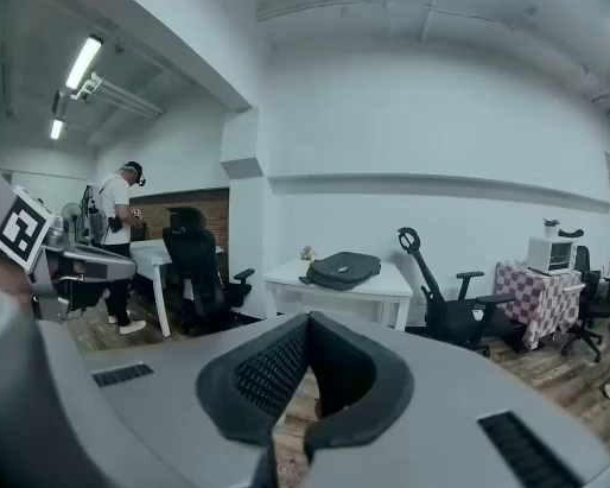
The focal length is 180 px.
(1) Which is closer: pixel 268,220, pixel 307,140?
Solution: pixel 307,140
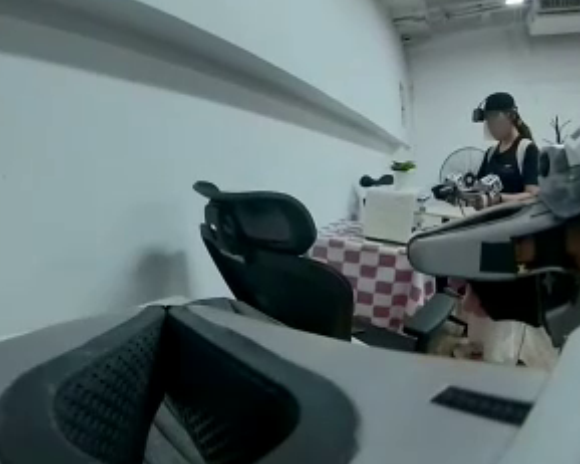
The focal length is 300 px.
(2) Which is closer: pixel 87,328, pixel 404,47?
Solution: pixel 87,328
